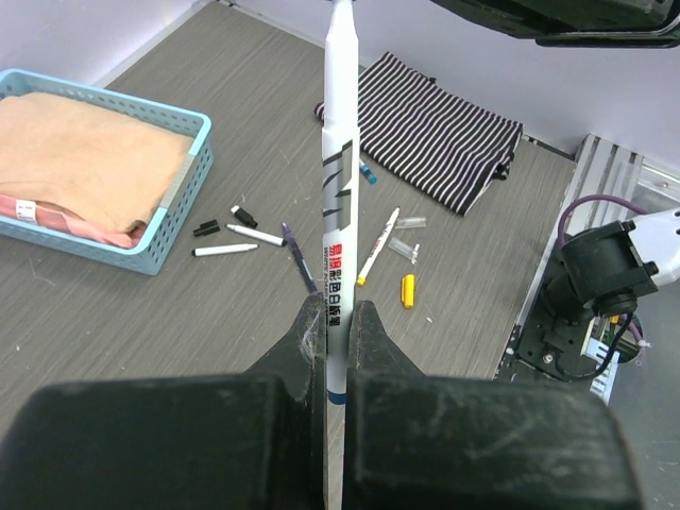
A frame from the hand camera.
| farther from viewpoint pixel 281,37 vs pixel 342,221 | pixel 281,37 |
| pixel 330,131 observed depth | 10.5 centimeters |
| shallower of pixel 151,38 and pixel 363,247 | pixel 363,247 |
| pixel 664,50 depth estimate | 52.9 centimeters |
